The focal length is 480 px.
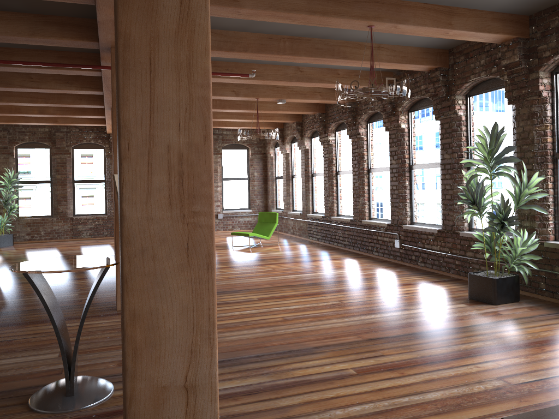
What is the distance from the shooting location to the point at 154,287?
1.50 m

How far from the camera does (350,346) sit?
4219 mm

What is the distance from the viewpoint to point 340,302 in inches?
229

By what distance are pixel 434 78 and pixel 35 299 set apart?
21.0 ft

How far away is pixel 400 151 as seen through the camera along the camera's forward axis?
8548 mm

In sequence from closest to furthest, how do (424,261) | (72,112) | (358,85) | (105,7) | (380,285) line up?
(105,7) < (358,85) < (380,285) < (424,261) < (72,112)

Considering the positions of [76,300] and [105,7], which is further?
[76,300]

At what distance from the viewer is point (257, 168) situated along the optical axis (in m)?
15.8

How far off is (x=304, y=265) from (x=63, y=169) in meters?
8.74

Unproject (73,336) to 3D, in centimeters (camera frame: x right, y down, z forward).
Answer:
(-200, 145, 469)

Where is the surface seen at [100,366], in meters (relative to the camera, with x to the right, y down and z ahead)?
(-1.43, 1.43, 3.86)

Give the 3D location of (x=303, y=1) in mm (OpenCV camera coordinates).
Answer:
(243, -1856, 4842)

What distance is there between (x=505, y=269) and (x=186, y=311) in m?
5.79

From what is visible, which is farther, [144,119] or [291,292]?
[291,292]

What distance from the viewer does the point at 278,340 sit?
14.5 ft

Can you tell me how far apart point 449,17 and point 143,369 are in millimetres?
5184

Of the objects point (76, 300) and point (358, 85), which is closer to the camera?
point (358, 85)

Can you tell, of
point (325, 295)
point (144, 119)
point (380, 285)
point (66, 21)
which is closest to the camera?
point (144, 119)

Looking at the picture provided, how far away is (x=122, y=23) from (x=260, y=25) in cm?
471

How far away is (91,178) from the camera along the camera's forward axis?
565 inches

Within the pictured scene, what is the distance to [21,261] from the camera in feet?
32.7

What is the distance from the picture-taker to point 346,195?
10.8 metres

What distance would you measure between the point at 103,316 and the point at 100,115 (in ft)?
22.3
